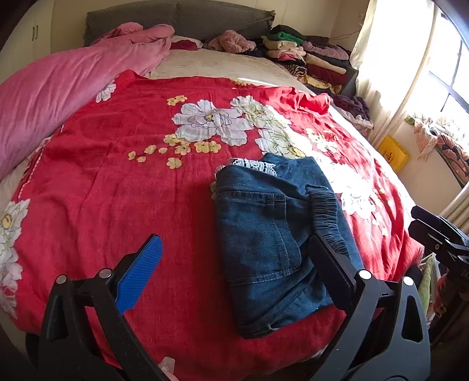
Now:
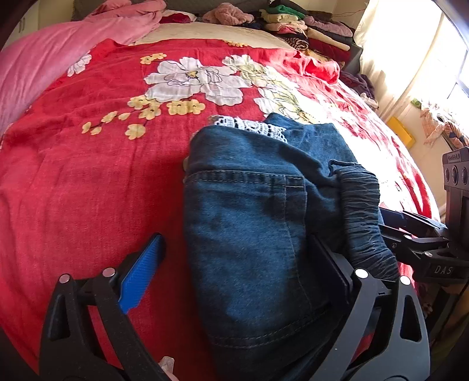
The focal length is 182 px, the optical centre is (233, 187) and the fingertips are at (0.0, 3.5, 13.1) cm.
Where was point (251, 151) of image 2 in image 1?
[254, 181]
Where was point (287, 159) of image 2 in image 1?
[275, 185]
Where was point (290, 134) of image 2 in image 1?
[278, 168]
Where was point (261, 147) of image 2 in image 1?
[260, 178]
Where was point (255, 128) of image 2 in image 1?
[256, 165]
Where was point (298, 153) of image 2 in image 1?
[282, 181]
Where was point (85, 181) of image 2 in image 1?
[141, 194]
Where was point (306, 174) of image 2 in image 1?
[287, 193]
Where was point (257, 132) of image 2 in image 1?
[257, 168]
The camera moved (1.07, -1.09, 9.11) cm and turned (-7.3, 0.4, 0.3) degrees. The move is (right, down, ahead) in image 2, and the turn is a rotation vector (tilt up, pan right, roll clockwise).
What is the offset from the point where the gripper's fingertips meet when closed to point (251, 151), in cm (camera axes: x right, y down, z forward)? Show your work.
In image 1: (254, 181)
Lens distortion: small
Corrected for the turn = (254, 181) rotated by (7.3, -0.4, -0.3) degrees = (253, 157)
Parallax in y = 157 - 151 = 6 px, too small to triangulate
Estimated depth ≈ 11.5 cm
Right of the camera = (x - centre x) × depth / focal length = (251 - 233) × 11.5 / 182 = 1.1 cm
Down from the camera = (y - centre y) × depth / focal length = (151 - 187) × 11.5 / 182 = -2.3 cm
Offset = (right, down, depth) - fingertips = (1.1, -2.3, 11.5) - (0.0, 3.5, 13.1) = (1.1, -5.8, -1.6) cm
If I closed now, would that point be between the fingertips? no
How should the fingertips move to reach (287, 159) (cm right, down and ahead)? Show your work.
In image 1: (275, 185)
Lens distortion: too large to triangulate
Estimated depth ≈ 12.0 cm
Right of the camera = (x - centre x) × depth / focal length = (287 - 233) × 12.0 / 182 = 3.6 cm
Down from the camera = (y - centre y) × depth / focal length = (159 - 187) × 12.0 / 182 = -1.8 cm
Offset = (right, down, depth) - fingertips = (3.6, -1.8, 12.0) - (0.0, 3.5, 13.1) = (3.6, -5.3, -1.1) cm
If I closed now, would that point be between the fingertips? no
